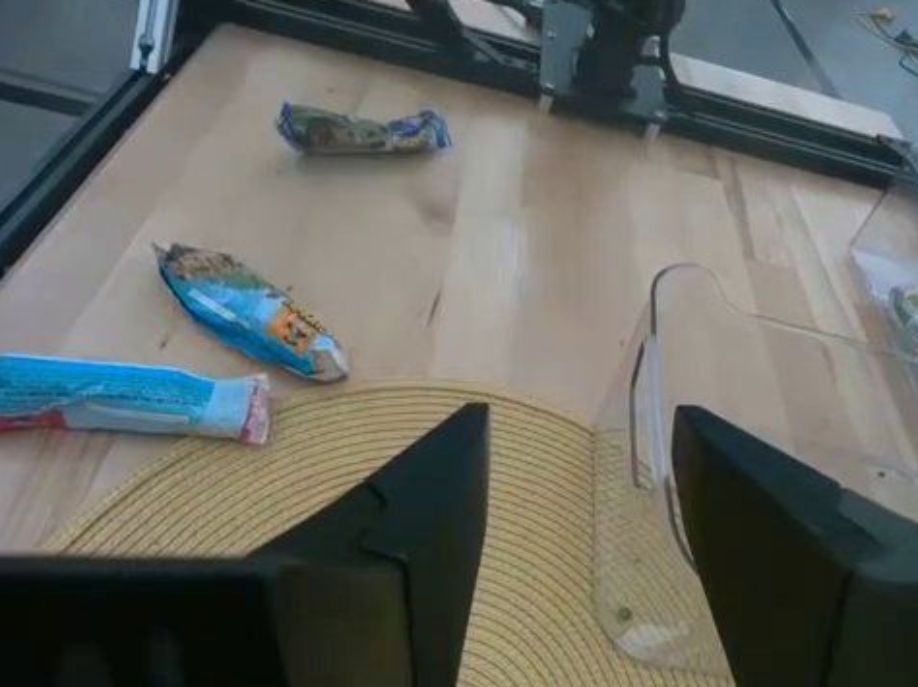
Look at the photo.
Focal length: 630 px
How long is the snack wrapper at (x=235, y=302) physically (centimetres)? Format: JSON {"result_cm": 12.9}
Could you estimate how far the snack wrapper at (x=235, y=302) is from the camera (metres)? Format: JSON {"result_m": 0.336}
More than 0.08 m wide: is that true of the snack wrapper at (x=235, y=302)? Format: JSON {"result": false}
